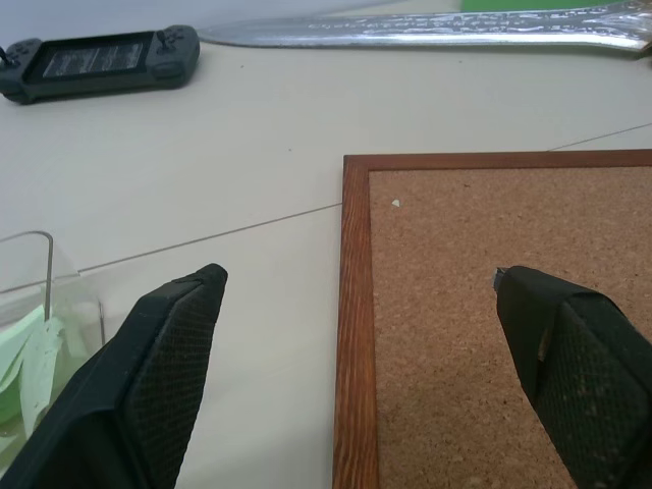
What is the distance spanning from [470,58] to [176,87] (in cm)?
31.1

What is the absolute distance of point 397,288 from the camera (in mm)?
213

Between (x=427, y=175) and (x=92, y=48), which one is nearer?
(x=427, y=175)

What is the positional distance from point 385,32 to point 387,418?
16.39 inches

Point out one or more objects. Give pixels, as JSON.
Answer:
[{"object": "clear box", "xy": [31, 317]}]

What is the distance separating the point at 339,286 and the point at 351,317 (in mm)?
20

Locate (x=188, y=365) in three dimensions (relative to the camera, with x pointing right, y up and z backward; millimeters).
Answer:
(-26, -23, -77)

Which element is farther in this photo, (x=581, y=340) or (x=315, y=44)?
(x=315, y=44)

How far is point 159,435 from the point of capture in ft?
0.21

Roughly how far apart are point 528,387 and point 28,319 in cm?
22.0

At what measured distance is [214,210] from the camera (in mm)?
281

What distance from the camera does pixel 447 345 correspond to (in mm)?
189

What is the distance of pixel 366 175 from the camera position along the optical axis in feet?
0.92

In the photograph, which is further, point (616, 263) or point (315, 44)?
point (315, 44)

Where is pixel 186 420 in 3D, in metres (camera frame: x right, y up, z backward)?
(-0.026, -0.033, -0.075)

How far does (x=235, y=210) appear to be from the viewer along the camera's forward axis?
0.916 ft

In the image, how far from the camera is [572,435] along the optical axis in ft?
0.23

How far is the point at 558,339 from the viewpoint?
0.07 m
